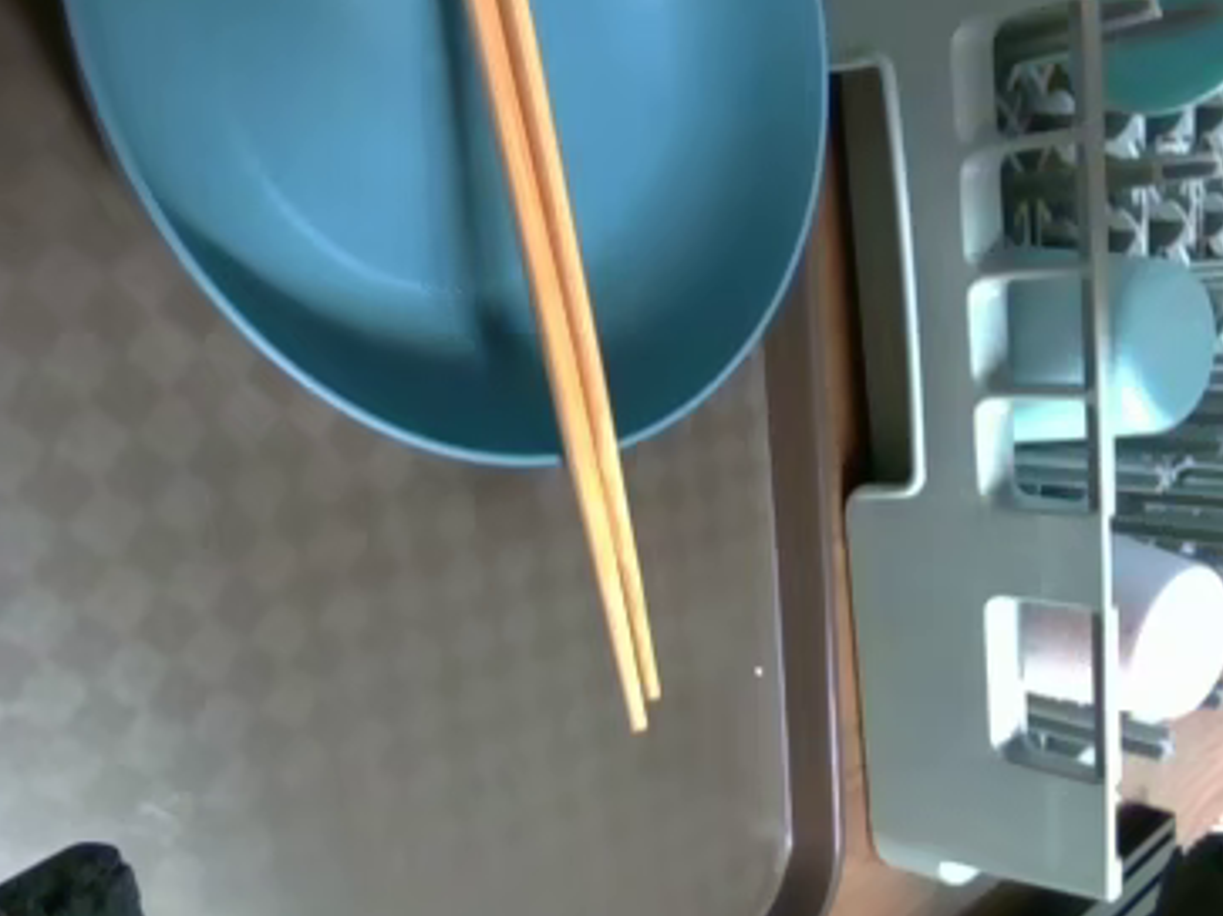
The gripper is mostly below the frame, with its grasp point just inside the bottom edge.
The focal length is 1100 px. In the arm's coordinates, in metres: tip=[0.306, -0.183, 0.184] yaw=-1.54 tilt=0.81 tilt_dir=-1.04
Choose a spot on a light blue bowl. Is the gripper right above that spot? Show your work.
Light blue bowl: pixel (267, 15)
Spot straight below the gripper: (44, 596)
Offset right in the picture ≈ 0.051 m
Offset up in the picture ≈ 0.130 m
Picture right, in the arm's axes = (cos(yaw), sin(yaw)) = (cos(-1.54), sin(-1.54)) = (0.031, -1.000)
Picture up, in the arm's axes = (-sin(yaw), cos(yaw)) = (1.000, 0.031)
Move = offset right * picture right + offset up * picture up = 0.051 * (0.031, -1.000) + 0.130 * (1.000, 0.031) = (0.132, -0.047) m
New position = tip + move = (0.306, -0.183) + (0.132, -0.047) = (0.438, -0.230) m
Distance to move = sqrt(0.132^2 + (-0.047)^2) = 0.140 m
Lined up (within 0.02 m)? 0.140 >= 0.02, so no
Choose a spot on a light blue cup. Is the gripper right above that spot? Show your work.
Light blue cup: pixel (1164, 338)
Spot straight below the gripper: (44, 596)
Offset right in the picture ≈ 0.305 m
Offset up in the picture ≈ 0.064 m
Picture right, in the arm's axes = (cos(yaw), sin(yaw)) = (cos(-1.54), sin(-1.54)) = (0.031, -1.000)
Picture up, in the arm's axes = (-sin(yaw), cos(yaw)) = (1.000, 0.031)
Move = offset right * picture right + offset up * picture up = 0.305 * (0.031, -1.000) + 0.064 * (1.000, 0.031) = (0.073, -0.303) m
New position = tip + move = (0.306, -0.183) + (0.073, -0.303) = (0.379, -0.486) m
Distance to move = sqrt(0.073^2 + (-0.303)^2) = 0.312 m
Lined up (within 0.02 m)? 0.312 >= 0.02, so no
